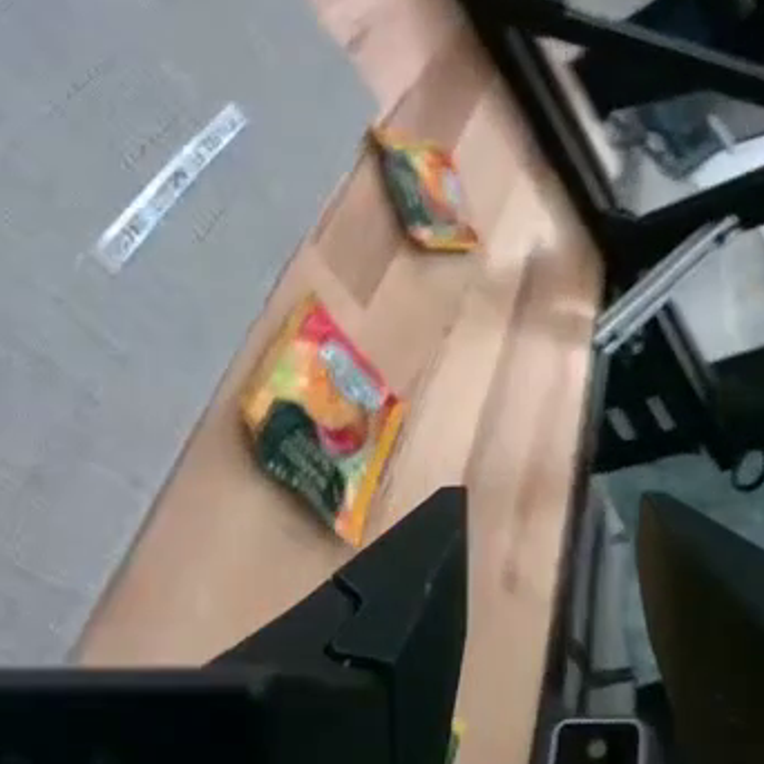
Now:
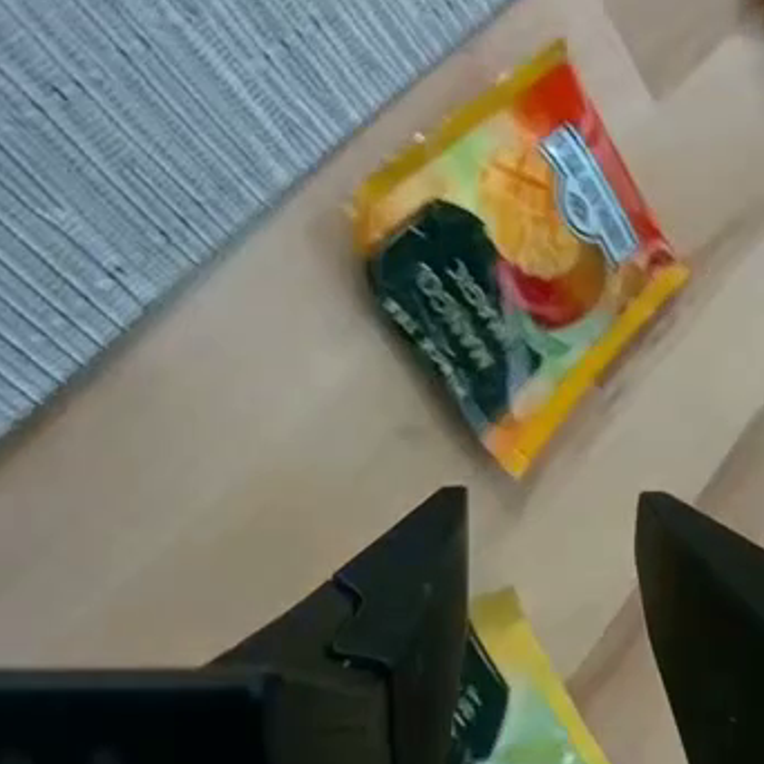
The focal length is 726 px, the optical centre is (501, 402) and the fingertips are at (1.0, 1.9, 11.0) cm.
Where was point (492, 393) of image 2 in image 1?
[332, 500]
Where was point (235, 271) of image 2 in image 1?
[190, 463]
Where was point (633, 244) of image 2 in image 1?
[376, 397]
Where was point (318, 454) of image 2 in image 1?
[253, 559]
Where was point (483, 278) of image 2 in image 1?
[311, 437]
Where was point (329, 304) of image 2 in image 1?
[238, 473]
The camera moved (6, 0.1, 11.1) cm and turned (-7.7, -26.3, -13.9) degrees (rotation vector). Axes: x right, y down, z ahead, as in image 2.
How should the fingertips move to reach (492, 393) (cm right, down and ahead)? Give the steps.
Same point in image 1: (332, 500)
Lens distortion: small
With the camera's turn undone = (332, 500) rotated by (7.7, 26.3, 13.9) degrees = (662, 399)
Parallax in x = 662 - 492 = 170 px
Pixels from centre = 662 - 501 = 161 px
Depth = (focal length · move right - pixels from centre · move ahead) / parallax = (726 · 6 - 161 · 11.1) / 170 = (4356 - 1787.1) / 170 = 2568.9 / 170 = 15.1 cm
Right of the camera = (x - centre x) · depth / focal length = (492 - 501) · 15.1 / 726 = -0.2 cm
Down from the camera = (y - centre y) · depth / focal length = (393 - 402) · 15.1 / 726 = -0.2 cm
From the fingertips = (right, down, depth) - fingertips = (-0.2, -0.2, 15.1) - (1.0, 1.9, 11.0) = (-1.2, -2.1, 4.1) cm
If I closed now, would that point be between the fingertips? no
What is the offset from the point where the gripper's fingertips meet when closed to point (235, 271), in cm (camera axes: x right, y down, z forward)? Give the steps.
Same point in image 1: (190, 463)
Lens distortion: small
With the camera's turn undone = (190, 463) rotated by (7.7, 26.3, 13.9) degrees = (544, 332)
Parallax in x = 544 - 235 = 309 px
Pixels from centre = 544 - 501 = 43 px
Depth = (focal length · move right - pixels from centre · move ahead) / parallax = (726 · 6 - 43 · 11.1) / 309 = (4356 - 477.3) / 309 = 3878.7 / 309 = 12.6 cm
Right of the camera = (x - centre x) · depth / focal length = (235 - 501) · 12.6 / 726 = -4.6 cm
Down from the camera = (y - centre y) · depth / focal length = (271 - 402) · 12.6 / 726 = -2.3 cm
From the fingertips = (right, down, depth) - fingertips = (-4.6, -2.3, 12.6) - (1.0, 1.9, 11.0) = (-5.6, -4.2, 1.6) cm
If I closed now, would that point be between the fingertips? no
